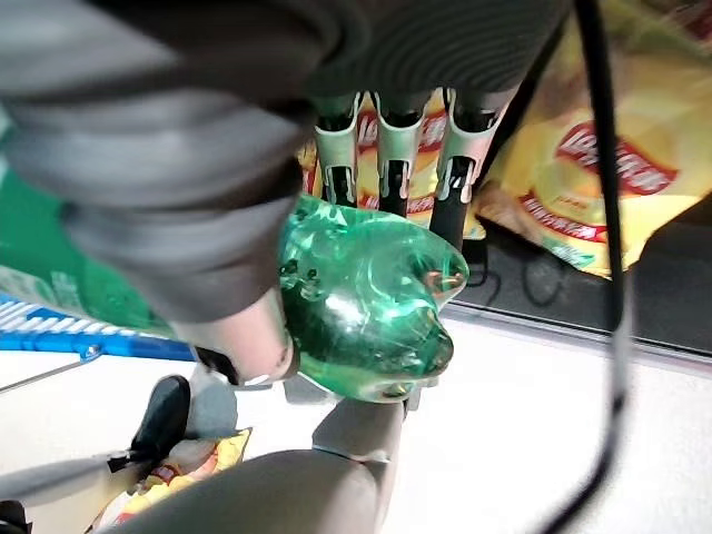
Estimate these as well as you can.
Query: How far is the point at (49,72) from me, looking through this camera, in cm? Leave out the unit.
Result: 3.6
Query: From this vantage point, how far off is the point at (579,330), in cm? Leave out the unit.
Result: 49.9
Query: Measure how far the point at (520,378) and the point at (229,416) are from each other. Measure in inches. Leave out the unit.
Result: 19.1
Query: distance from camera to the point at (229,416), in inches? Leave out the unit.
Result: 24.6
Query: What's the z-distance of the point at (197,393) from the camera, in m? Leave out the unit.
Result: 0.644
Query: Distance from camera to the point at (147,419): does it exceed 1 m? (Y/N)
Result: N
